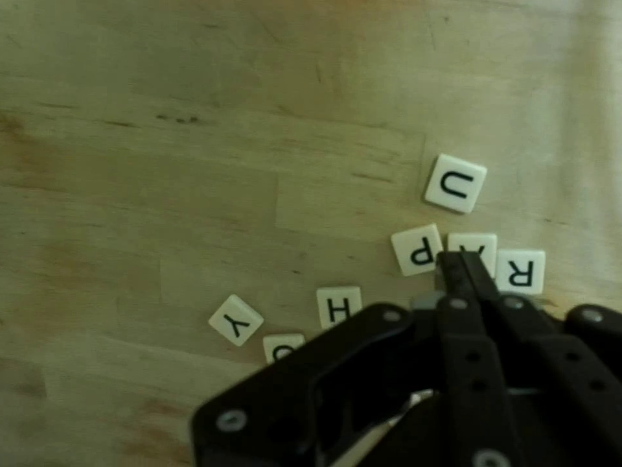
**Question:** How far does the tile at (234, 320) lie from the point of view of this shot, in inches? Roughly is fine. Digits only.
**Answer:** 8

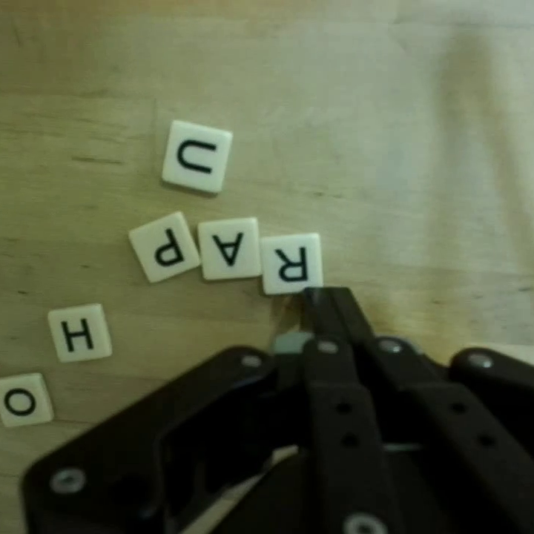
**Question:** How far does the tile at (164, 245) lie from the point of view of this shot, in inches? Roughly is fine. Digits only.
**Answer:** 7

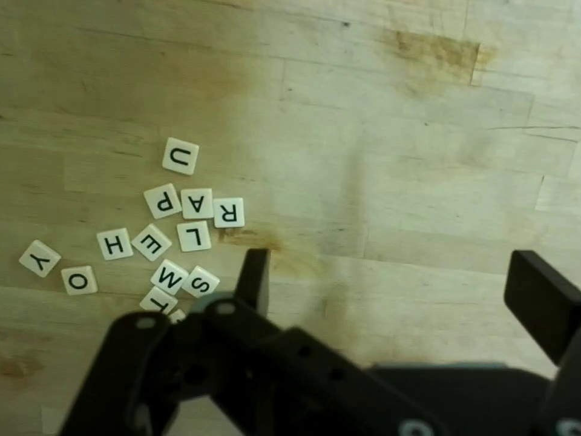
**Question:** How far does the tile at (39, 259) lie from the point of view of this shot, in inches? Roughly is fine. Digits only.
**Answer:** 11

